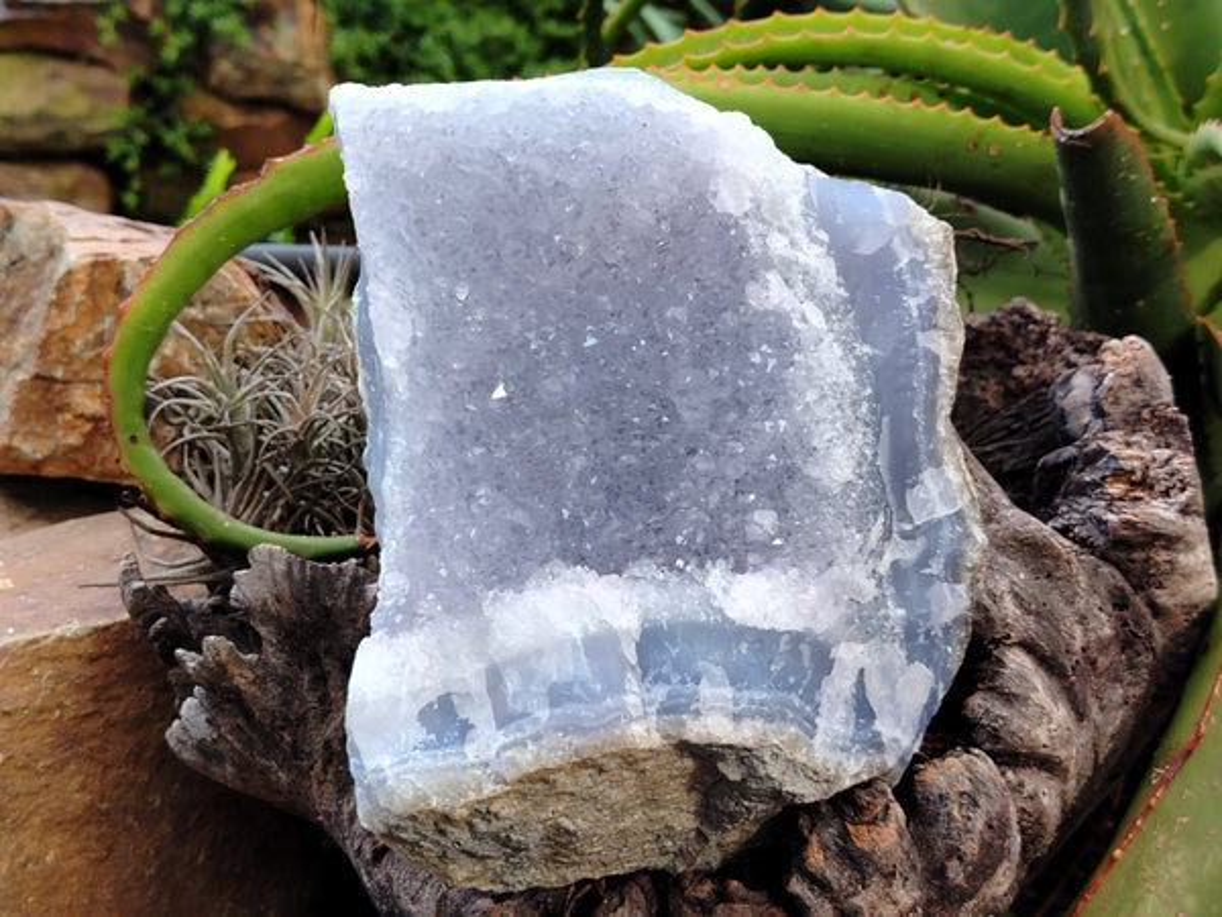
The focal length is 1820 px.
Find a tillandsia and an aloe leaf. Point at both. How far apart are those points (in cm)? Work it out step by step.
Tillandsia: pixel (275, 414), depth ~ 55.3 cm
Aloe leaf: pixel (891, 56), depth ~ 55.3 cm
Gap in the image plane ~ 21.6 cm
Depth gap = 55.3 - 55.3 = 0.0 cm
Distance = sqrt(gap in the image plane**2 + depth gap**2) = sqrt(21.6**2 + 0.0**2) = 21.6 cm
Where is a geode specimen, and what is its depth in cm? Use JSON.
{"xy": [638, 475], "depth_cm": 37.8}
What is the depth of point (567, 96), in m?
0.390
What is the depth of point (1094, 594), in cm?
45.6
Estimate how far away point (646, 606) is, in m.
0.375
